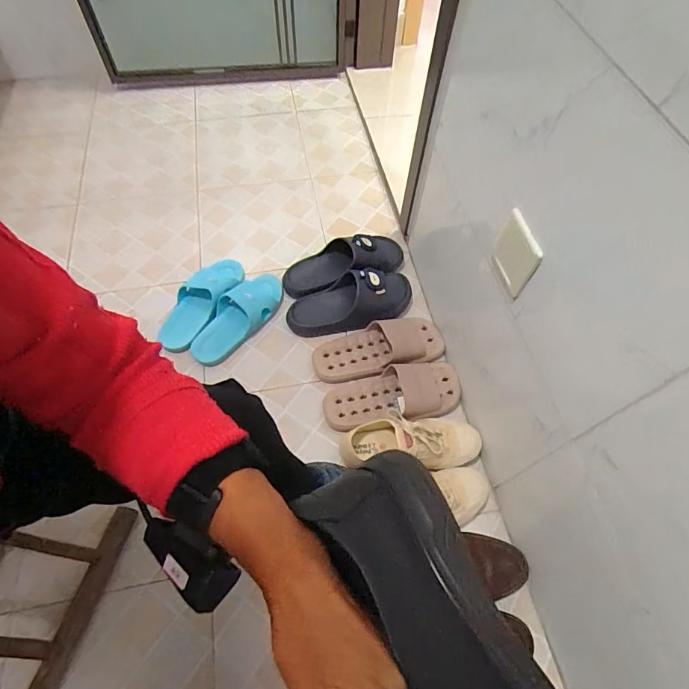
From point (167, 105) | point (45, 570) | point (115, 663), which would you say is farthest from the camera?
point (167, 105)

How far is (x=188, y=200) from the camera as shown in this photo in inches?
46.92

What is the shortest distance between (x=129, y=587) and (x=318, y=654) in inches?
25.14

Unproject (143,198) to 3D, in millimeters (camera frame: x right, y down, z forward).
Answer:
(-593, -432, 1260)

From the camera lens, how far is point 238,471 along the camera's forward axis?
27.6 cm

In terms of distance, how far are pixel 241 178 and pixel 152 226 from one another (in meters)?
0.291

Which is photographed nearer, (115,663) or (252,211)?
(115,663)

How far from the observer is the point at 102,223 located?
3.671 feet

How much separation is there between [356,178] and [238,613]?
106.6 cm

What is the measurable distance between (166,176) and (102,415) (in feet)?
3.819

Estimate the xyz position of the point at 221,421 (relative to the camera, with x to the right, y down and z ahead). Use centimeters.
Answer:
(-8.9, 5.6, 30.7)

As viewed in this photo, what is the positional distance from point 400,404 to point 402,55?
51.15 inches

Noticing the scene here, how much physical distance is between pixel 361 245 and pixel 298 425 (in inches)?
16.68

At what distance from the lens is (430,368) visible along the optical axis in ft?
2.804

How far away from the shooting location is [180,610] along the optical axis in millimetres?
690

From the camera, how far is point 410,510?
281mm

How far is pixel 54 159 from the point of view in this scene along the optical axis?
1.356m

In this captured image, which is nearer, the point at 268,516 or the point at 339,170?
the point at 268,516

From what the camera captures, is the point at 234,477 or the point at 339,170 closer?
the point at 234,477

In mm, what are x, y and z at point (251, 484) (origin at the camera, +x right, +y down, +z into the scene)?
(-60, 90, 274)

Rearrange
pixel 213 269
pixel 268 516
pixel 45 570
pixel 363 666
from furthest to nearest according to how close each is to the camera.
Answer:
pixel 213 269
pixel 45 570
pixel 268 516
pixel 363 666

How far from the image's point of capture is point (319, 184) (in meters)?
1.235

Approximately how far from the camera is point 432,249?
104.0 cm
